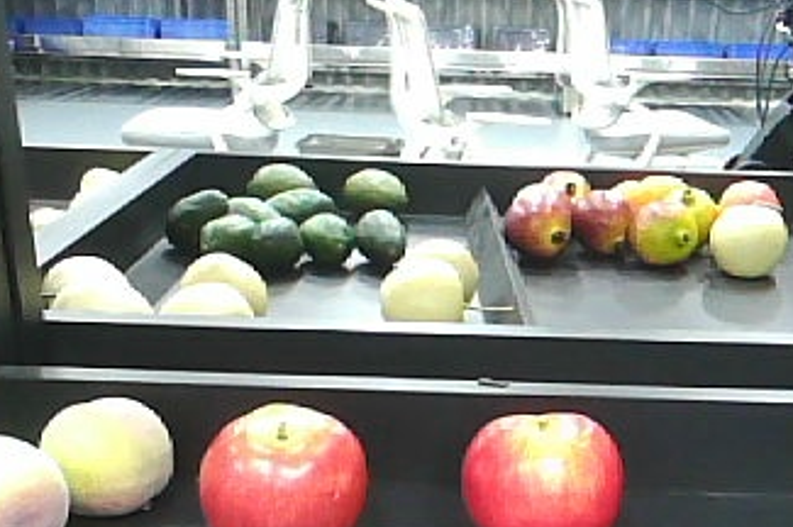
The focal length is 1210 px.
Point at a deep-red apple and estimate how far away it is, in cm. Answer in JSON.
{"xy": [281, 476], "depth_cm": 68.4}
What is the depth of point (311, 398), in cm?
80.9
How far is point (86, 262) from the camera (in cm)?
102.9
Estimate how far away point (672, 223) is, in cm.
134.7
